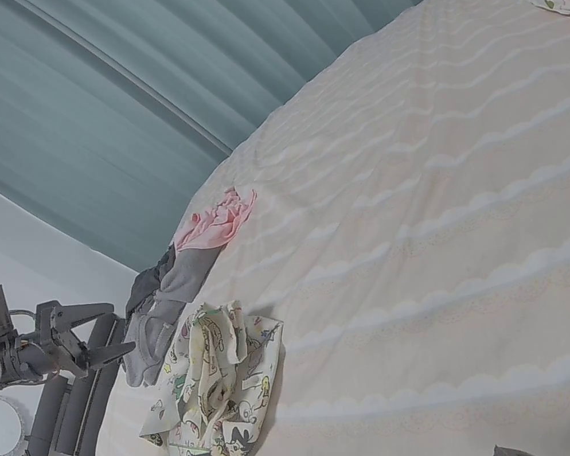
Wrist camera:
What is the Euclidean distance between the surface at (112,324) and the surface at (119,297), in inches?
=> About 10.7 in, straight-line.
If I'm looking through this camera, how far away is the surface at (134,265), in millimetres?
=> Around 2671 mm.
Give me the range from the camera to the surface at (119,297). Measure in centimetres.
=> Roughly 252.2 cm.
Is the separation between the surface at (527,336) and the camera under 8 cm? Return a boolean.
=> false
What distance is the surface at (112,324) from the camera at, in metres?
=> I'd estimate 2.329 m.
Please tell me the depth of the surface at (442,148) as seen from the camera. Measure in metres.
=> It's 0.303 m away.
